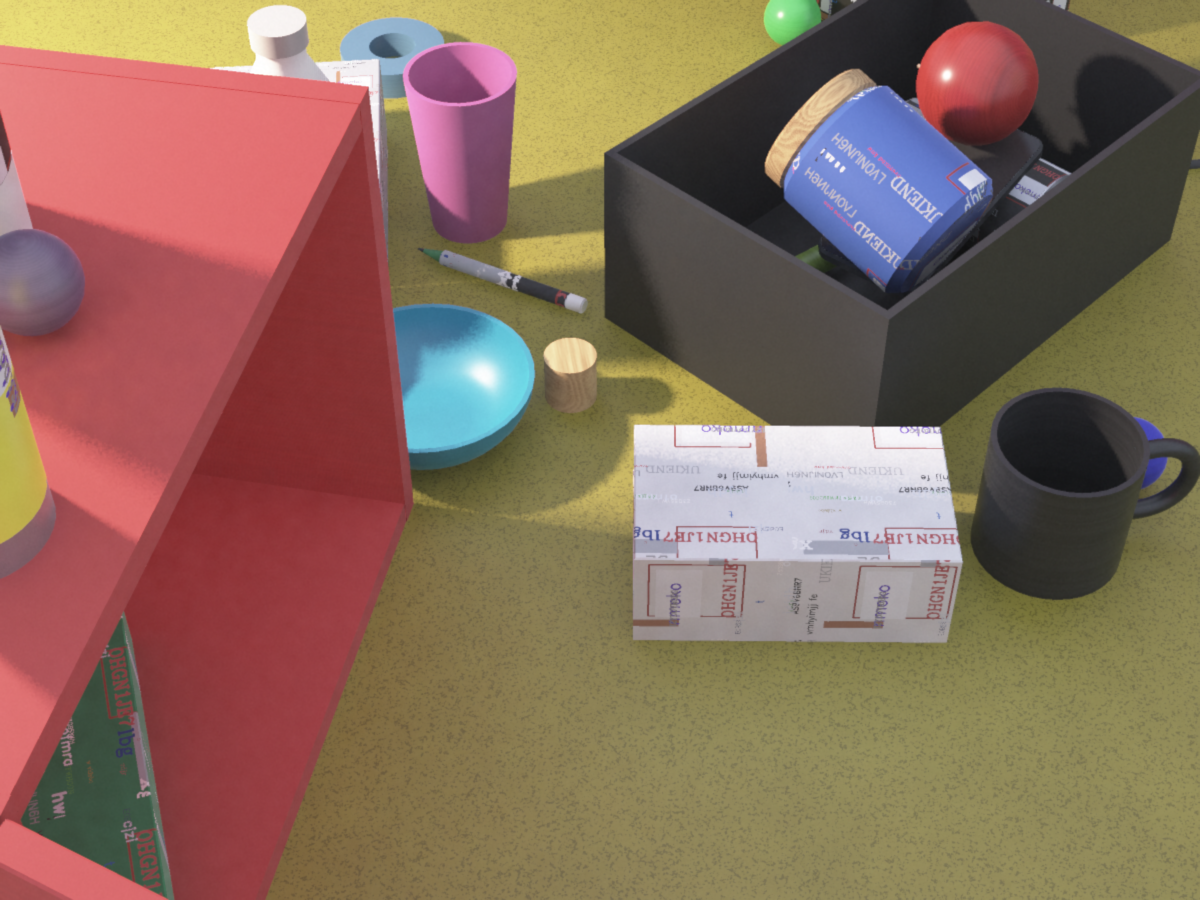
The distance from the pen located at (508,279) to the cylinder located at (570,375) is 0.117m.
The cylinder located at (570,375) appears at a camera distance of 1.039m.
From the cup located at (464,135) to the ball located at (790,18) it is 0.308m.
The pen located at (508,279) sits 1.130m from the camera.
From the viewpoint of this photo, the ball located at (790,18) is 1.294m away.
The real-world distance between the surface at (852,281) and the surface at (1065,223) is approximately 0.148m.
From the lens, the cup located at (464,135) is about 1.101m away.
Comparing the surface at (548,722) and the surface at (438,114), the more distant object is the surface at (438,114).
